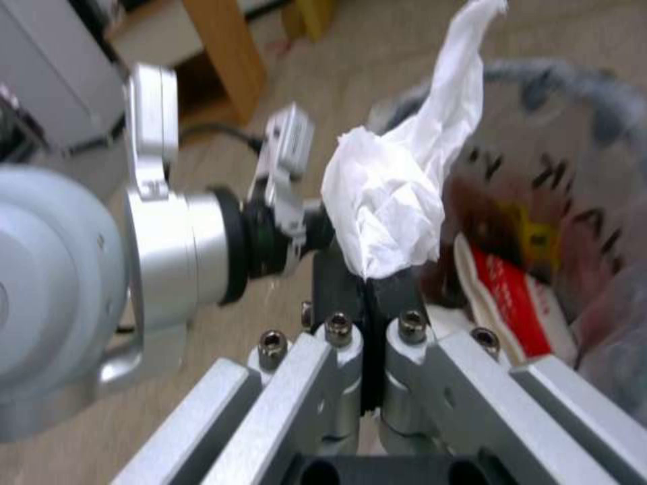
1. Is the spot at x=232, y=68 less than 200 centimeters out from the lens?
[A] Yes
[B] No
A
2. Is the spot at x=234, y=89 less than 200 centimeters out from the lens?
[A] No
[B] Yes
B
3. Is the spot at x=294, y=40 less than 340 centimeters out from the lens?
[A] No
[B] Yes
B
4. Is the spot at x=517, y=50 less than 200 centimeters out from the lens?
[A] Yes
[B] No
A
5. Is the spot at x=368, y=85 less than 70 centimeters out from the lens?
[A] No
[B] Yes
A
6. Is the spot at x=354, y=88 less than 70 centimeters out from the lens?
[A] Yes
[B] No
B
